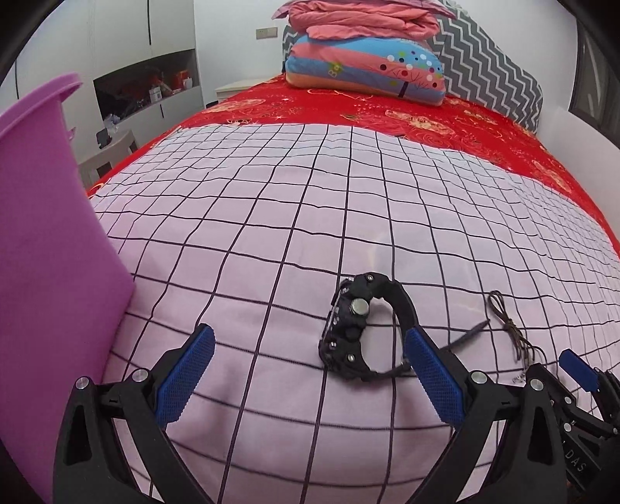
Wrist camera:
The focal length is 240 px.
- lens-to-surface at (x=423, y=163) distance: 0.334 m
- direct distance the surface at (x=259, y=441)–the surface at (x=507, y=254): 0.306 m
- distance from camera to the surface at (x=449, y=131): 0.526 m
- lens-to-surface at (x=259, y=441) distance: 0.107 m
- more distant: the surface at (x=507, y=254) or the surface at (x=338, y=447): The surface at (x=507, y=254)
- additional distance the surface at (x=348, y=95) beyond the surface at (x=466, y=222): 0.457 m
